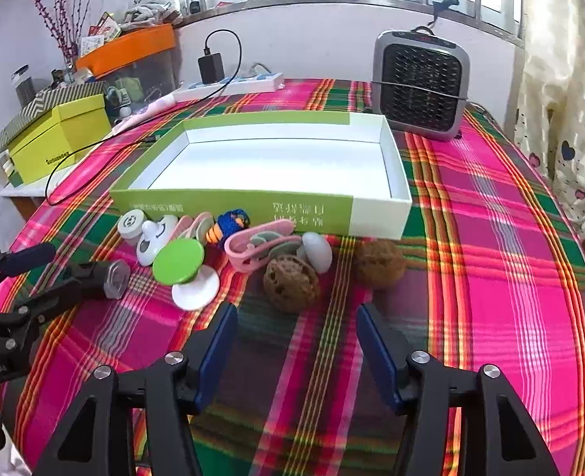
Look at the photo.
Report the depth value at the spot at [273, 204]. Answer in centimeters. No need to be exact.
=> 16
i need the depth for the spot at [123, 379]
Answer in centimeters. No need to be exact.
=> 6
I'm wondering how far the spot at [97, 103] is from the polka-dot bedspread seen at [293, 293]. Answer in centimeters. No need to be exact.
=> No polka-dot bedspread in this image
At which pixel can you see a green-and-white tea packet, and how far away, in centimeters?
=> Not visible
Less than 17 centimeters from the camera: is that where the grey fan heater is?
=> No
